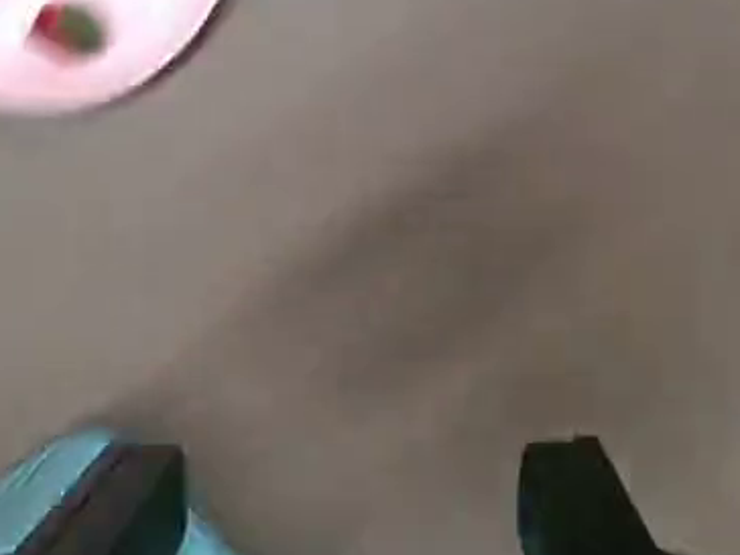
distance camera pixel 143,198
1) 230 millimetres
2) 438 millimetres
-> 2) 438 millimetres
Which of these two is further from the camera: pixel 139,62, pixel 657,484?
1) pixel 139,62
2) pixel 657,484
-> 2) pixel 657,484
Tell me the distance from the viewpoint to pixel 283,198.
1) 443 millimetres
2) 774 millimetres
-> 1) 443 millimetres
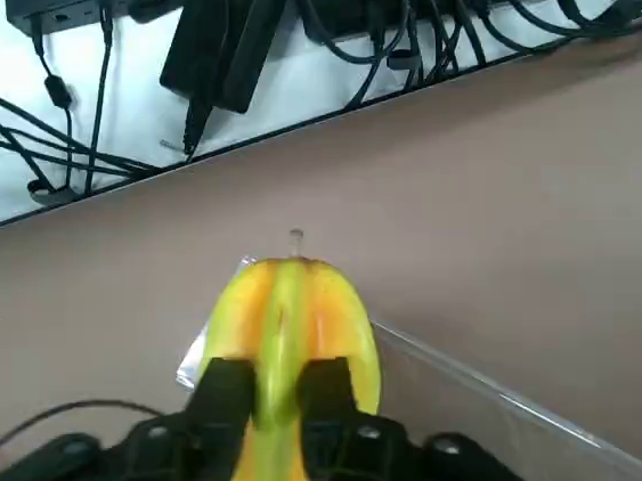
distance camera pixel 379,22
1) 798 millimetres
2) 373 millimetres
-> 2) 373 millimetres
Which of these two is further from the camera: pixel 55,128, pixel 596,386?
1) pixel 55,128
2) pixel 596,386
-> 1) pixel 55,128
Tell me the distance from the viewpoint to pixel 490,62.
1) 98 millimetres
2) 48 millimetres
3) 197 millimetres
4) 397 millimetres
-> 4) 397 millimetres
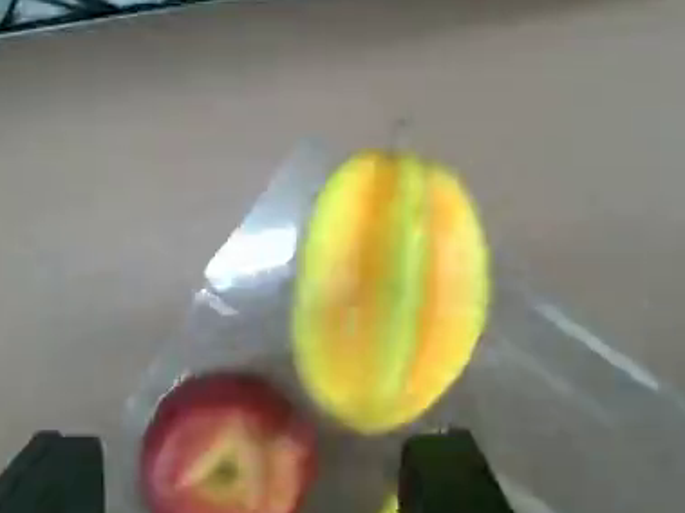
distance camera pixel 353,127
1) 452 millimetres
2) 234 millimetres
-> 1) 452 millimetres
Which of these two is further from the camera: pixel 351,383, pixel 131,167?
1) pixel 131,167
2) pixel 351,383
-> 1) pixel 131,167
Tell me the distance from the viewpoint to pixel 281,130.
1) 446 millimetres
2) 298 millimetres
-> 1) 446 millimetres
